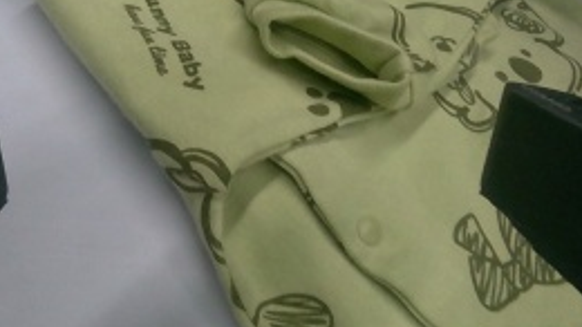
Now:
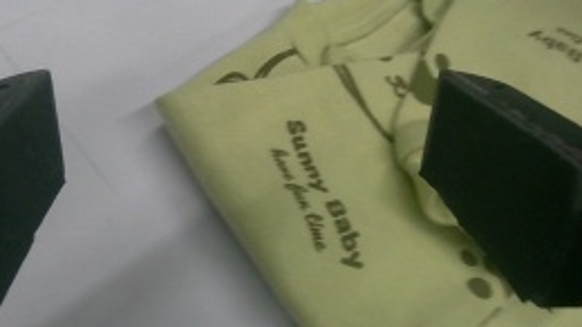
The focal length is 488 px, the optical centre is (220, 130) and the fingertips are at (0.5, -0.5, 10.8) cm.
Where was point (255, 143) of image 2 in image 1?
out of view
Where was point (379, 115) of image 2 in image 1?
out of view
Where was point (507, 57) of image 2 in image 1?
out of view
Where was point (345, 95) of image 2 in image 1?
out of view
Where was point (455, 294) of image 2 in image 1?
[293, 112]
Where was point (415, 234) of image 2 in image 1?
[261, 71]
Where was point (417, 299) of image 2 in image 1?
[253, 110]
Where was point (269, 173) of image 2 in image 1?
[119, 18]
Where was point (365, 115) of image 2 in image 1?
out of view
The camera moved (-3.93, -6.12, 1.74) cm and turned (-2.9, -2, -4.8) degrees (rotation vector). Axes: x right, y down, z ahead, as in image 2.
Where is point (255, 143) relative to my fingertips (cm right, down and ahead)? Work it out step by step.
Same point in image 1: out of view, so can't triangulate
Depth ≈ 15.1 cm
Right of the camera = (x - centre x) · depth / focal length = (255 - 220) · 15.1 / 488 = 1.1 cm
Down from the camera = (y - centre y) · depth / focal length = (143 - 130) · 15.1 / 488 = 0.4 cm
Offset = (right, down, depth) - fingertips = (1.1, 0.4, 15.1) - (0.5, -0.5, 10.8) = (0.6, 0.9, 4.3) cm
Would the fingertips close on that exact spot? no
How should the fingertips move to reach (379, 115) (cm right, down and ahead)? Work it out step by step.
Same point in image 1: out of view, so can't triangulate
Depth ≈ 17.0 cm
Right of the camera = (x - centre x) · depth / focal length = (379 - 220) · 17.0 / 488 = 5.5 cm
Down from the camera = (y - centre y) · depth / focal length = (115 - 130) · 17.0 / 488 = -0.5 cm
Offset = (right, down, depth) - fingertips = (5.5, -0.5, 17.0) - (0.5, -0.5, 10.8) = (5.0, 0.0, 6.2) cm
Would the fingertips close on that exact spot? no
